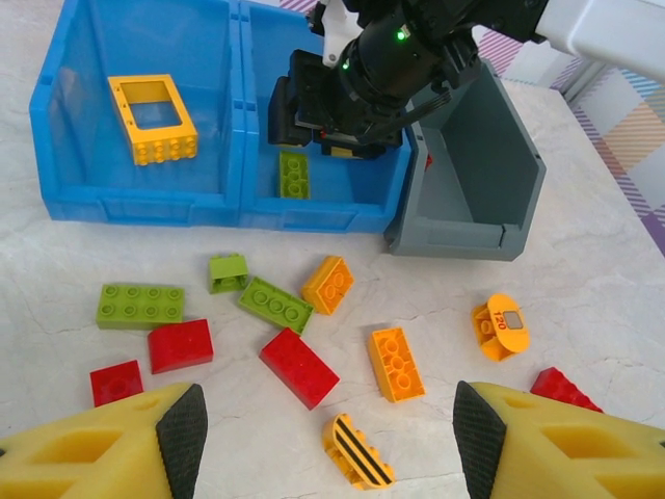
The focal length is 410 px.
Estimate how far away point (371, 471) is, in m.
0.297
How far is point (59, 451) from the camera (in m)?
0.066
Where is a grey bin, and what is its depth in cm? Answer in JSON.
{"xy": [464, 208], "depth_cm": 52.3}
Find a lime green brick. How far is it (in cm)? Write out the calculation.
Pixel: (294, 172)
Edge pixels: (280, 175), (308, 175)
Apparent size = 308 - 280 = 28 px
Real size ≈ 3.0 cm
Distance = focal length · real size / apparent size = 410 · 3.0 / 28 = 43.9 cm
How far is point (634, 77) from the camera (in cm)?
71.7
